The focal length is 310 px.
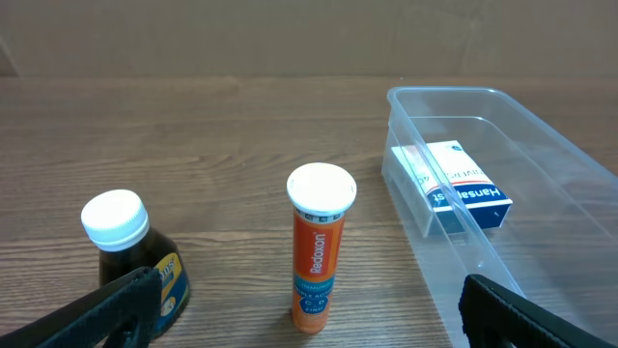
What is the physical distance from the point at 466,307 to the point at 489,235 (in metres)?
0.253

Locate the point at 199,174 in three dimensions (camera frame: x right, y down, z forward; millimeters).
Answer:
(-128, 0, 361)

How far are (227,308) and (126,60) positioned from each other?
502 mm

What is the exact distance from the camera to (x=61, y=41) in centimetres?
51.5

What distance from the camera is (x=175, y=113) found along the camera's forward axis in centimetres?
46.2

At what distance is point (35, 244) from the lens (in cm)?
27.7

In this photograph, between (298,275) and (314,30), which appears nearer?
(298,275)

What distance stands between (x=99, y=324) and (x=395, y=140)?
0.952ft

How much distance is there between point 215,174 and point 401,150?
20.7cm

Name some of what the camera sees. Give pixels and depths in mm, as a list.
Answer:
- orange tube (319, 246): 154 mm
- dark bottle (130, 252): 176 mm

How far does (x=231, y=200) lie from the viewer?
0.331 meters

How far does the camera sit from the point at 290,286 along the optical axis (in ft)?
0.843

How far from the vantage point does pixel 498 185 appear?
1.126 feet

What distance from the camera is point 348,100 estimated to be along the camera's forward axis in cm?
52.1

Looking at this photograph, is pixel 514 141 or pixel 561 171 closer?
pixel 561 171

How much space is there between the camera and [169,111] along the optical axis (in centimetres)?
46.7

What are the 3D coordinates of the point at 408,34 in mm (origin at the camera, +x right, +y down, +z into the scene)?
(180, -257, 571)

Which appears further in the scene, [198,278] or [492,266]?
[198,278]
